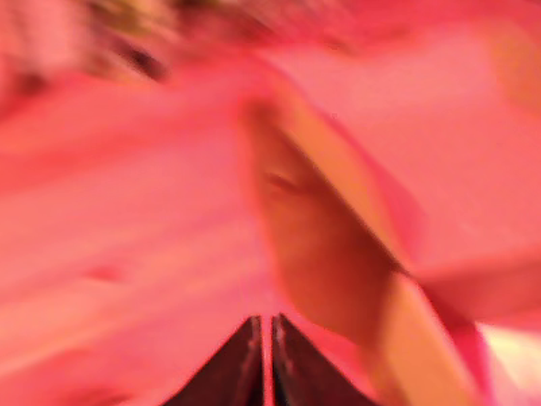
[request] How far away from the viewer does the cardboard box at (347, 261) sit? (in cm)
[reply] The estimated depth of the cardboard box at (347, 261) from the camera is 39.4 centimeters.
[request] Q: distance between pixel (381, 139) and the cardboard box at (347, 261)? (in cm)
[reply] A string stretched from pixel (381, 139) to the cardboard box at (347, 261) would measure 11.5 centimeters.
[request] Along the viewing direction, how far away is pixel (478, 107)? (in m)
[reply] From the lens, pixel (478, 107) is about 0.496 meters away.
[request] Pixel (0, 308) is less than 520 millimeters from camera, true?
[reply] Yep
